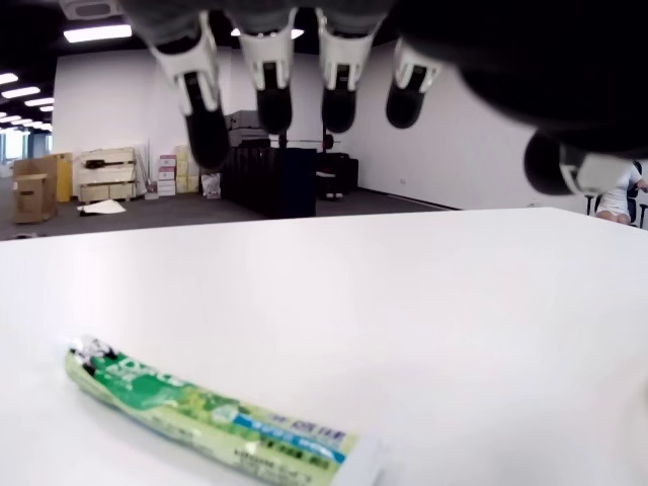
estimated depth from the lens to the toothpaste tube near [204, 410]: 15 cm
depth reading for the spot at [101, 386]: 15 cm
